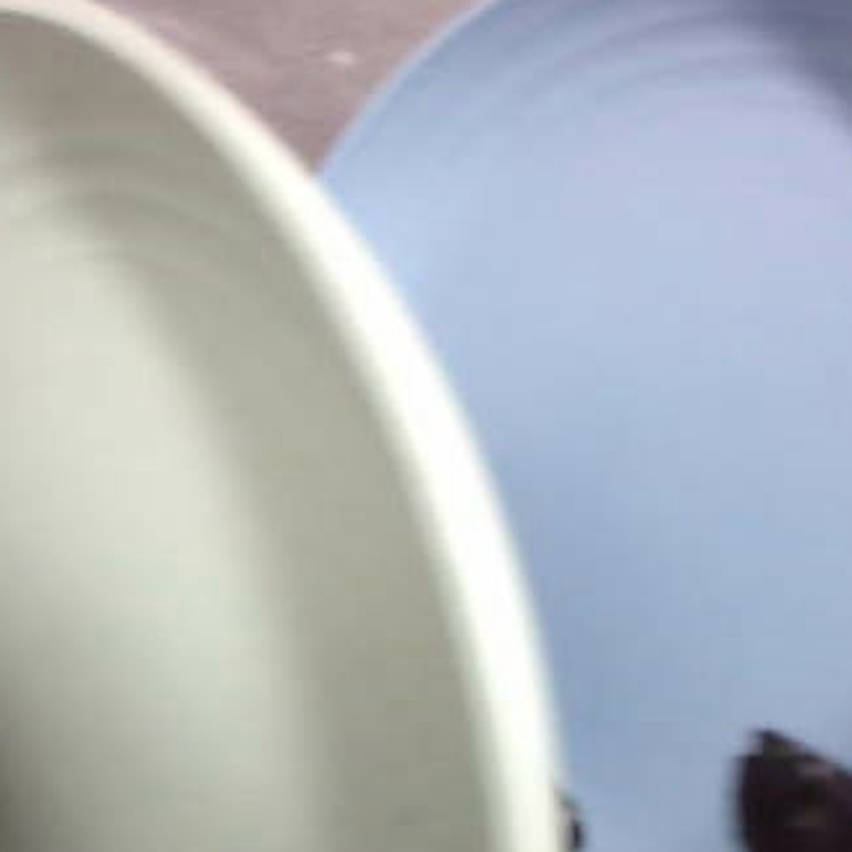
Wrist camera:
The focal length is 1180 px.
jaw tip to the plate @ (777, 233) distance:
0.15 meters
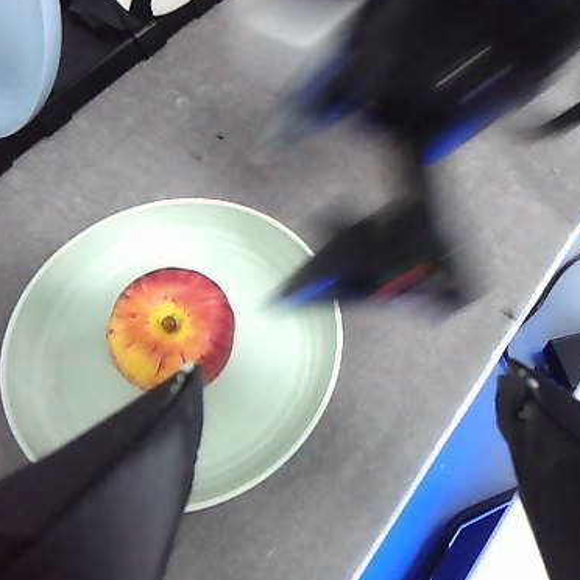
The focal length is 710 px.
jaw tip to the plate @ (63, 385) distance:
0.35 meters
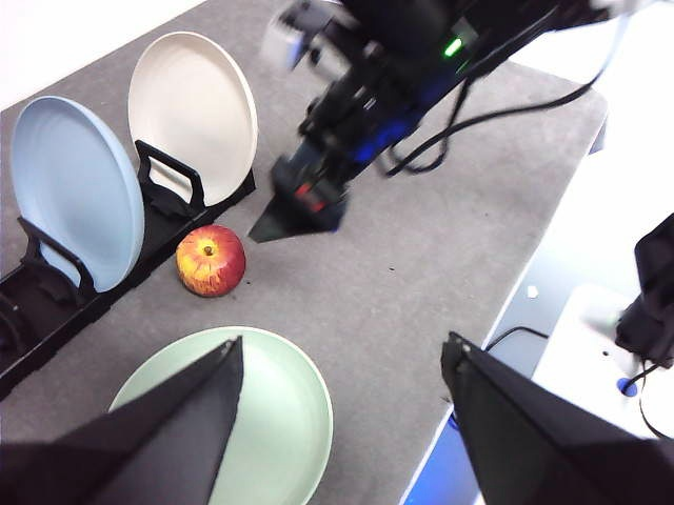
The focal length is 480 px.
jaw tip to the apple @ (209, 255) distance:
0.39 meters
